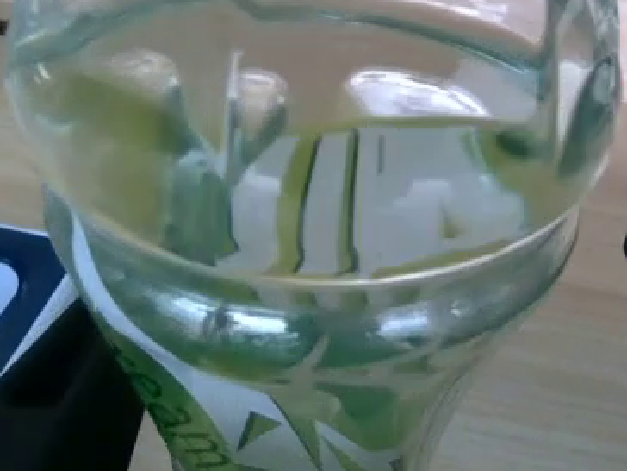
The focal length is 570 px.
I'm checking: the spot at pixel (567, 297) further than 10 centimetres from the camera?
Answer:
Yes
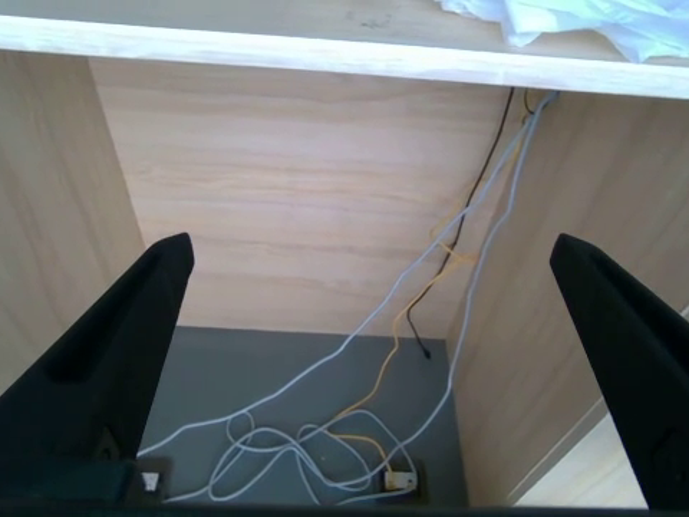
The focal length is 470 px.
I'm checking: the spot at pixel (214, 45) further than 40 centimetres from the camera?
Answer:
No
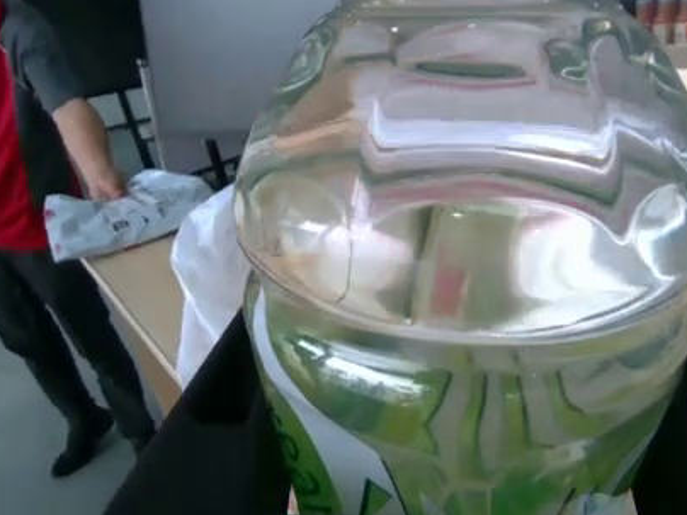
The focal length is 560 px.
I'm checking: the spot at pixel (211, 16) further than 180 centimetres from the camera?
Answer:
No
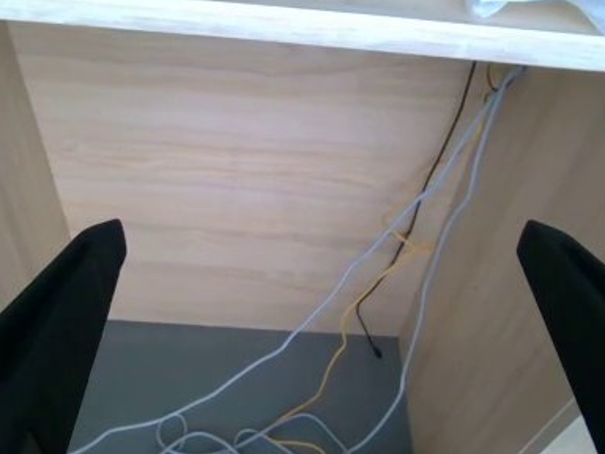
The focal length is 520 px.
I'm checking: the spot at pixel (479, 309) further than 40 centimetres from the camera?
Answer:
Yes
